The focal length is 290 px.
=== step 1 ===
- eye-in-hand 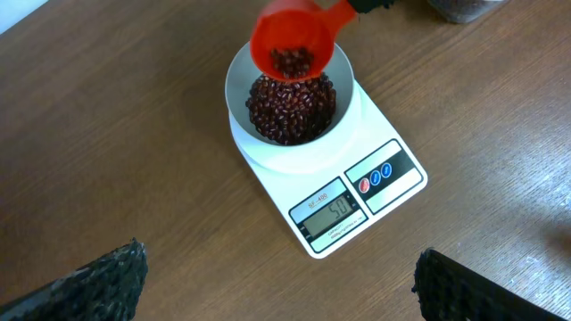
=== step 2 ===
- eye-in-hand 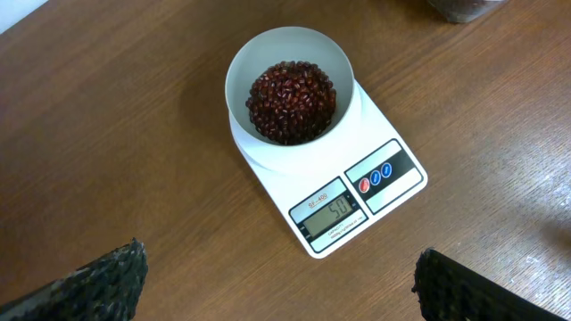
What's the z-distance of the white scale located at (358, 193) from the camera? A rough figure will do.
About 0.31m
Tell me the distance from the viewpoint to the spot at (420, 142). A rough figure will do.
About 0.33m
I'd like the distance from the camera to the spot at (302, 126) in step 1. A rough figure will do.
About 0.30m
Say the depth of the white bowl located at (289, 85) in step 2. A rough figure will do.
About 0.30m
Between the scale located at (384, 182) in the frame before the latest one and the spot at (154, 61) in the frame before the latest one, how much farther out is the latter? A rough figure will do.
About 0.07m
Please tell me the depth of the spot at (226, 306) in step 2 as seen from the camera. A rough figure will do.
About 0.32m
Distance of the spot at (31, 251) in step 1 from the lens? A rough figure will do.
About 0.35m
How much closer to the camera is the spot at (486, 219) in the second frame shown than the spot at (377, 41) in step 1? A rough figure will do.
0.05m
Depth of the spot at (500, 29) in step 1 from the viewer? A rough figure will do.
About 0.35m
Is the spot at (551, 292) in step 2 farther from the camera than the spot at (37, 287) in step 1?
No
